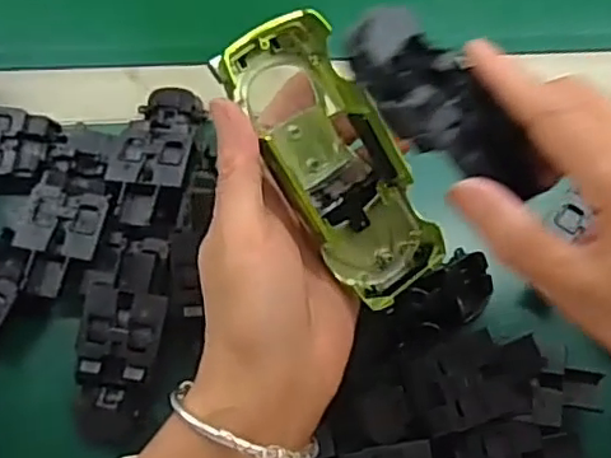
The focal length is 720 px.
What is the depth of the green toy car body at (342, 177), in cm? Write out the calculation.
Opposite edges: (255, 27), (408, 288)
Actual size ≈ 13.9 cm
Size in the image = √((408 - 255)² + (288 - 27)²) = 303 px
Depth = focal length × actual size / size in the image = 720 × 13.9 / 303 = 33.0 cm
